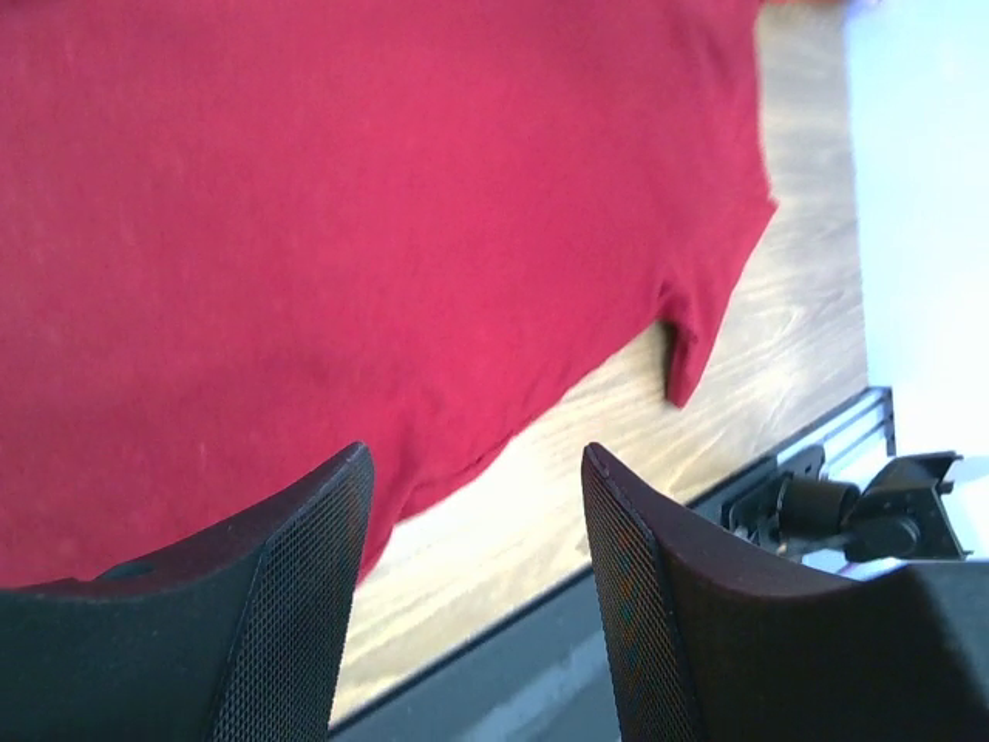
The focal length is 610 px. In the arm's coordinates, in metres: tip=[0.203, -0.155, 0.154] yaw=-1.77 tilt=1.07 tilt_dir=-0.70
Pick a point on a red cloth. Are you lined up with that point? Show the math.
Red cloth: pixel (356, 232)
Going straight down, the gripper lands at: (266, 425)
Error right in the picture ≈ 0.041 m
Error up in the picture ≈ 0.088 m
Picture right, in the arm's axes = (cos(yaw), sin(yaw)) = (cos(-1.77), sin(-1.77)) = (-0.198, -0.980)
Picture up, in the arm's axes = (-sin(yaw), cos(yaw)) = (0.980, -0.198)
Move = error right * picture right + error up * picture up = 0.041 * (-0.198, -0.980) + 0.088 * (0.980, -0.198) = (0.078, -0.058) m
Goal = tip + move = (0.203, -0.155) + (0.078, -0.058) = (0.281, -0.213) m
Length of the move = sqrt(0.078^2 + (-0.058)^2) = 0.097 m
Lined up (within 0.02 m)? 0.097 >= 0.02, so no
